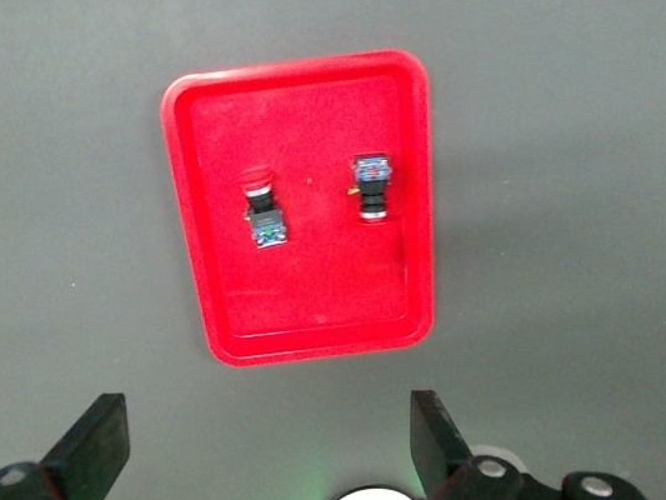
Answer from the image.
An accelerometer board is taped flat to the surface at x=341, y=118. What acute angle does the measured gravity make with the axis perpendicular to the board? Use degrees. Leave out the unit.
1
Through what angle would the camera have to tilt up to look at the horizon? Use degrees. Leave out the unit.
69
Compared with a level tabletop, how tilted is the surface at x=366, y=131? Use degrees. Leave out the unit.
0
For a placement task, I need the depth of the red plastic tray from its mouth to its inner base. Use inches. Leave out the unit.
1.0
